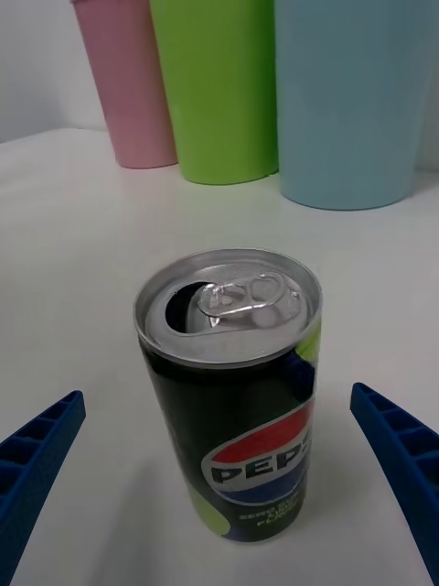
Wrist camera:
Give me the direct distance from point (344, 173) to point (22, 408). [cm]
33.7
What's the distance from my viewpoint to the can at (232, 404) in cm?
8.7
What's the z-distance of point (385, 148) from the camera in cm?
33.7
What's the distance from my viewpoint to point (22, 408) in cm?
20.3
